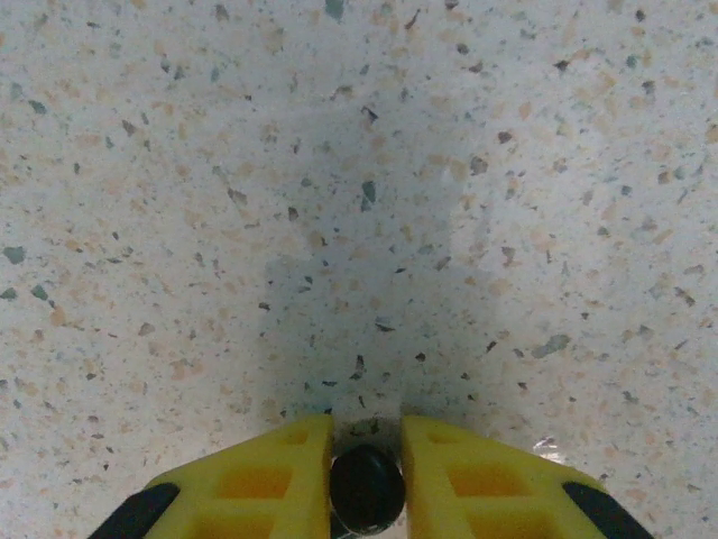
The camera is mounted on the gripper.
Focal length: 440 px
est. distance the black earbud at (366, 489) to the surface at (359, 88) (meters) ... 0.08
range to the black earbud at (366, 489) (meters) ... 0.09
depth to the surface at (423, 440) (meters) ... 0.08
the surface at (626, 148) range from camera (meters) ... 0.08
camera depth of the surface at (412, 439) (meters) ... 0.08
